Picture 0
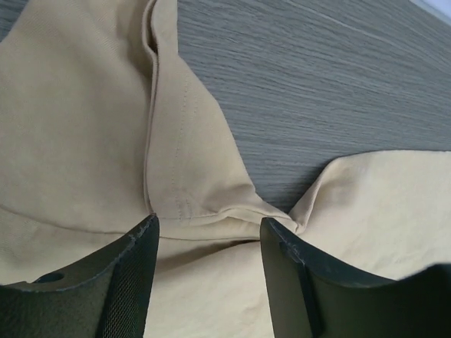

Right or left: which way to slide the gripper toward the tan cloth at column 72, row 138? left
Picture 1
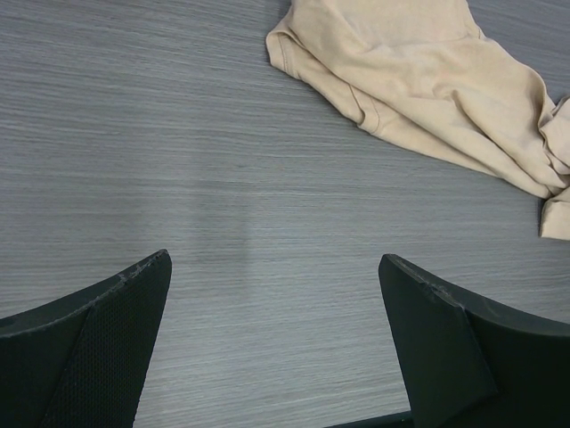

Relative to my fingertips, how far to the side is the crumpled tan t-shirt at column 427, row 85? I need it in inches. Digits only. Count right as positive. 6.1
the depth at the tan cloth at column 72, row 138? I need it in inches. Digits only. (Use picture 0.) 5.9
